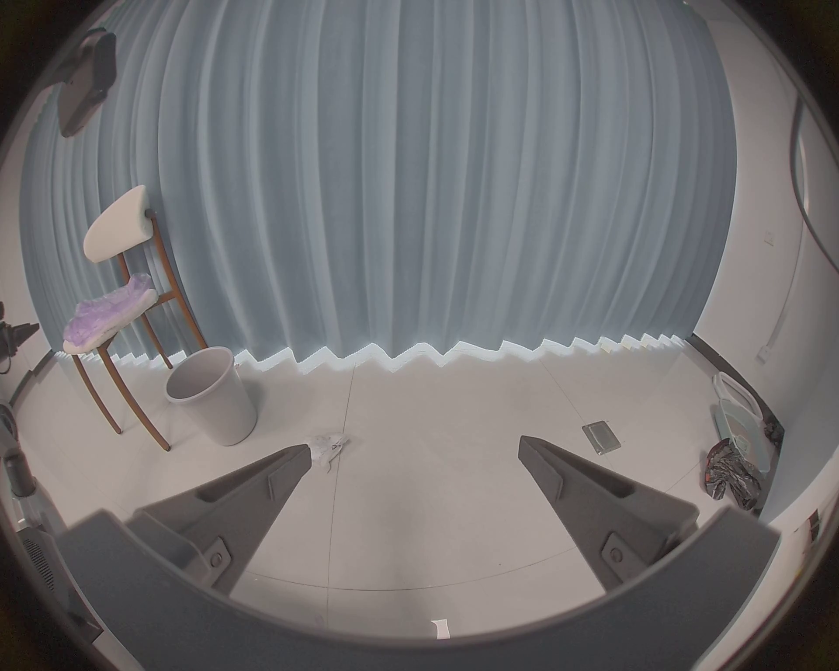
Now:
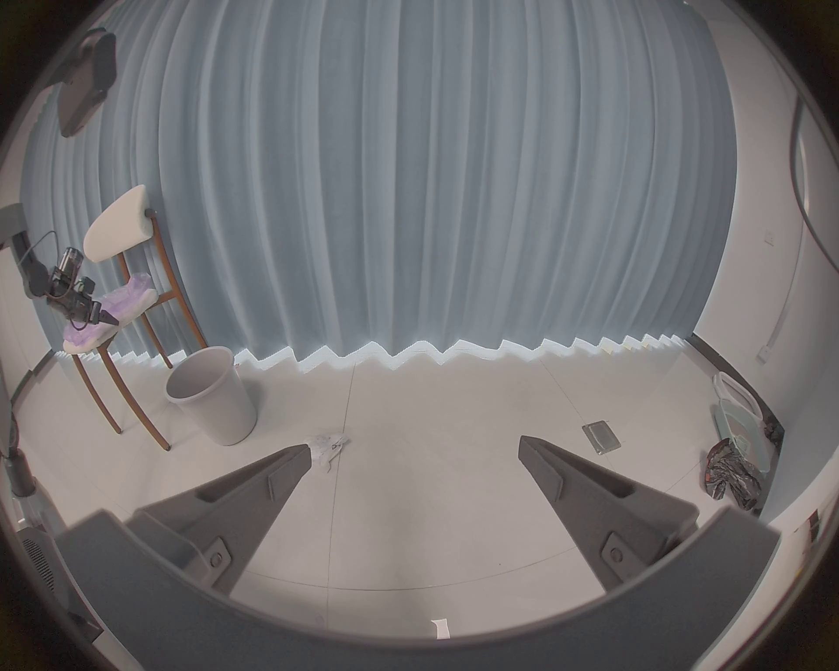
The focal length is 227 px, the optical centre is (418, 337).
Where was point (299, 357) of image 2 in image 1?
[299, 358]
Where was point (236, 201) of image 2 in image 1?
[236, 202]
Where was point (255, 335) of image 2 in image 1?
[254, 336]
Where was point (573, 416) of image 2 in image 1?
[573, 417]
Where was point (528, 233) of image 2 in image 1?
[527, 234]
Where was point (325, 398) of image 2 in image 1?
[325, 399]
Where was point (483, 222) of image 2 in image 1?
[482, 223]
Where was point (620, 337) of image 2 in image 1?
[619, 336]
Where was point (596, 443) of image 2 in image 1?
[596, 443]
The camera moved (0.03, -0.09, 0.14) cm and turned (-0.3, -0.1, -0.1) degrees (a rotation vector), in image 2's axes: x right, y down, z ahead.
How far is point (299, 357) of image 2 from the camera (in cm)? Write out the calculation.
Same point in image 1: (299, 358)
Lens distortion: too large to triangulate
Depth ≈ 84.4 cm
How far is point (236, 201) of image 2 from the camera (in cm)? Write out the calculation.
Same point in image 1: (236, 202)
Lens distortion: too large to triangulate
Depth ≈ 56.0 cm
